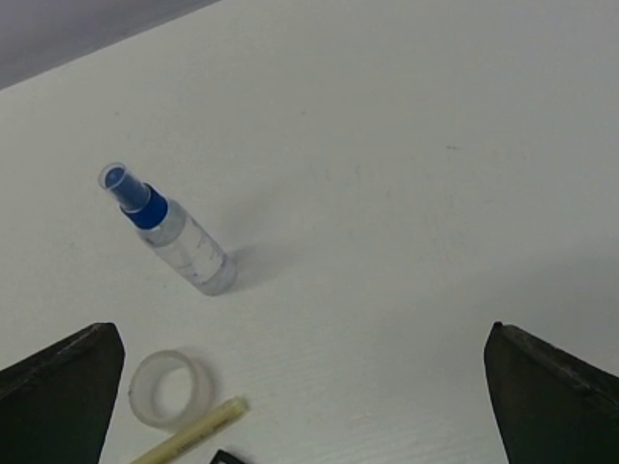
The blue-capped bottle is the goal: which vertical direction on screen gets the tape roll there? up
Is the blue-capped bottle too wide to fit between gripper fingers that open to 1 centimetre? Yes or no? yes
